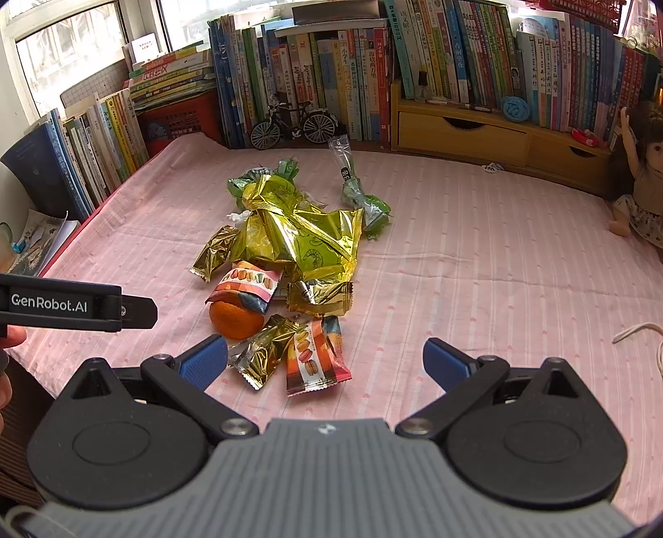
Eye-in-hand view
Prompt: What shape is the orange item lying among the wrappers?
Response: Round

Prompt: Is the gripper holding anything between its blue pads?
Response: No, it's empty.

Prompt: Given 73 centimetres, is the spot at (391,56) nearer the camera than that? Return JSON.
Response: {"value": true}

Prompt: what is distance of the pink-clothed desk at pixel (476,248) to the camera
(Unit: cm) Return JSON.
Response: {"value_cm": 35.7}

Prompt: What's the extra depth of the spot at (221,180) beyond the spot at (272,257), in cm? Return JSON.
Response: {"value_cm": 21.5}

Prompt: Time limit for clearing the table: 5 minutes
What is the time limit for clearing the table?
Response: 5 minutes

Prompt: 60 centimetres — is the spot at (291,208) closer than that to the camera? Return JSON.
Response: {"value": true}

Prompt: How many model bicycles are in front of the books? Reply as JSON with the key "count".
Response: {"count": 1}

